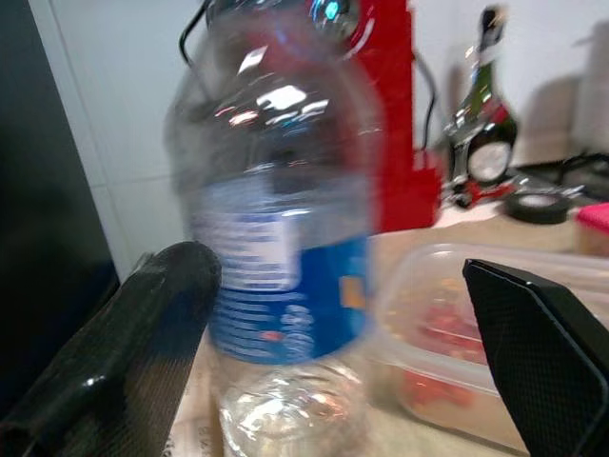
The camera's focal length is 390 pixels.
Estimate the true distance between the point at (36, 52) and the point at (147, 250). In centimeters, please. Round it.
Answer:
About 30cm, straight-line.
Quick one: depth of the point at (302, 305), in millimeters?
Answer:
Estimated at 114mm.
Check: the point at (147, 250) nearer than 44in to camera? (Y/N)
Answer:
Y.
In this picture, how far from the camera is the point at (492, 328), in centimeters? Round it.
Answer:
About 9cm.
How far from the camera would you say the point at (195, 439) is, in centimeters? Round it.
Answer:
It's about 22cm away.
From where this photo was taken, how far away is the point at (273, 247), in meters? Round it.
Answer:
Looks like 0.11m.
